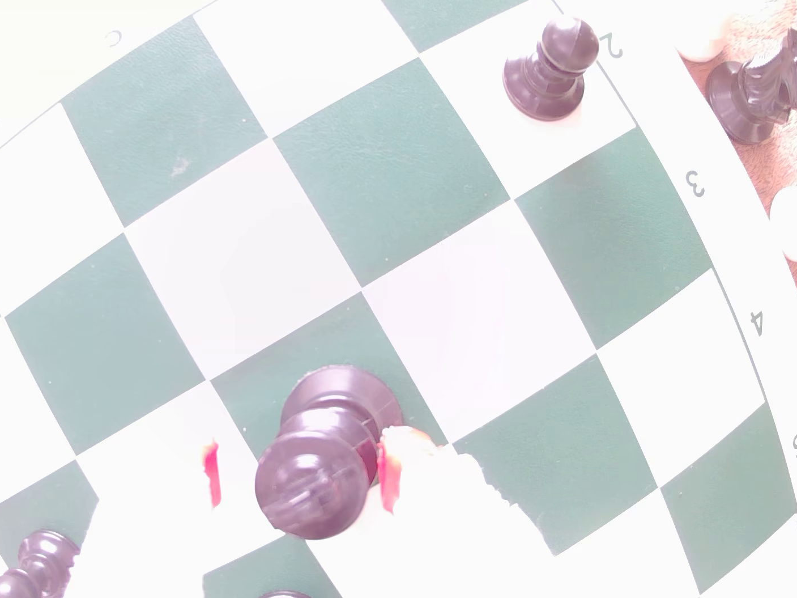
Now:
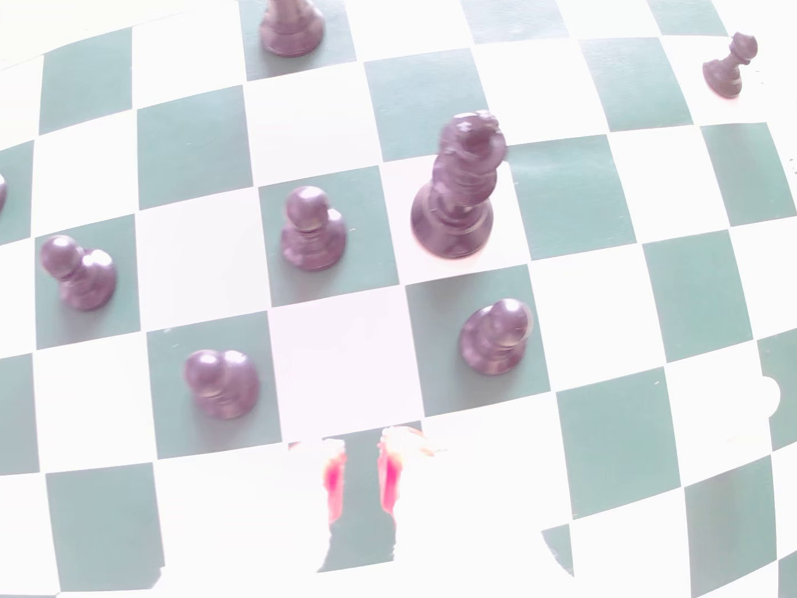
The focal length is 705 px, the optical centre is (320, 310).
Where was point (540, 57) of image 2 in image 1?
[232, 196]
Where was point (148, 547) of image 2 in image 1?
out of view
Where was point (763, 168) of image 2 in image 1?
[646, 215]
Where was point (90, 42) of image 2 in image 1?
out of view
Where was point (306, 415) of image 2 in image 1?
out of view
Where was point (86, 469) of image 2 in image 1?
out of view
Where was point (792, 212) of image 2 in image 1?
[704, 266]
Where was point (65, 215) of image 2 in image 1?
out of view
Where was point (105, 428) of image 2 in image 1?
out of view
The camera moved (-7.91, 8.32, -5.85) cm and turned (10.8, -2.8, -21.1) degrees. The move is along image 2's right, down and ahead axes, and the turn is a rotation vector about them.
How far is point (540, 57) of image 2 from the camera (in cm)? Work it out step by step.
In image 1: (232, 196)
Lens distortion: too large to triangulate
Estimated depth ≈ 20.7 cm
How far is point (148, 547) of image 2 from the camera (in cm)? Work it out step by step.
In image 1: out of view, so can't triangulate
Estimated depth ≈ 18.5 cm
